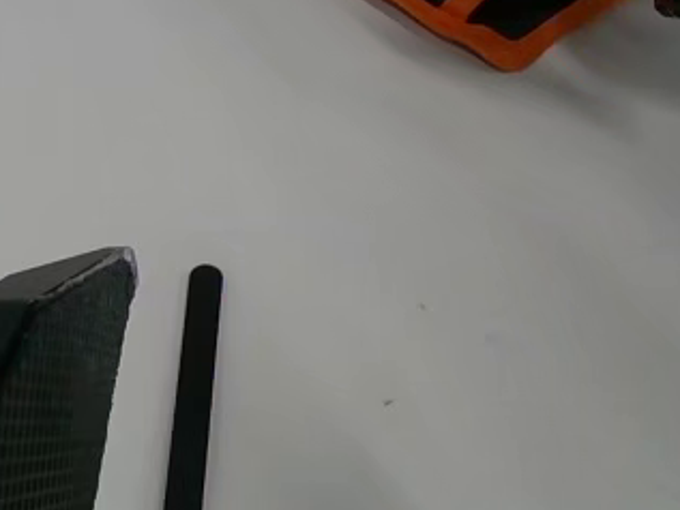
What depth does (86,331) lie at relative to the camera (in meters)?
0.087

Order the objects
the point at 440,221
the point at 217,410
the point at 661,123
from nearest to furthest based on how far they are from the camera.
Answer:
1. the point at 217,410
2. the point at 440,221
3. the point at 661,123

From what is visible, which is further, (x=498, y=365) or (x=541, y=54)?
(x=541, y=54)

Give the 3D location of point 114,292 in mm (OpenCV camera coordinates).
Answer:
(-25, 4, 96)

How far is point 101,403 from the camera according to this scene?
0.304ft

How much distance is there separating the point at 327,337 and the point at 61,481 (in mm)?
119

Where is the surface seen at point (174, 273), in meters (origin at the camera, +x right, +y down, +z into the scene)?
(-0.039, 0.004, 0.202)

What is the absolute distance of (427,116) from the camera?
0.258 metres

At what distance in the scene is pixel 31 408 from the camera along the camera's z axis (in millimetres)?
72

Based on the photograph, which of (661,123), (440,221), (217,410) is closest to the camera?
(217,410)

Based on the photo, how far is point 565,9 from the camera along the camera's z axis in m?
0.294

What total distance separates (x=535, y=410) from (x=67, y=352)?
13.4 cm

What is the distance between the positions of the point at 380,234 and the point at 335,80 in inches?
2.64

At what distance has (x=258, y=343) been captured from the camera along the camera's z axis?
0.632 ft

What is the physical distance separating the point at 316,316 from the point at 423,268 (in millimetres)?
32

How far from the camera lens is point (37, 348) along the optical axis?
0.074m

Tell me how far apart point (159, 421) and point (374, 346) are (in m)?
0.051

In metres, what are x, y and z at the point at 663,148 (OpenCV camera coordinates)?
(0.104, -0.034, 0.267)

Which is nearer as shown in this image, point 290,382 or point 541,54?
point 290,382

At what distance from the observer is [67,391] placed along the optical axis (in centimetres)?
8.1

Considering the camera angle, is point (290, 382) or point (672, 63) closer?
point (290, 382)

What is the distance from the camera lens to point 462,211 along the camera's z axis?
0.756ft

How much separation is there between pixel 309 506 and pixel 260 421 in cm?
2.1
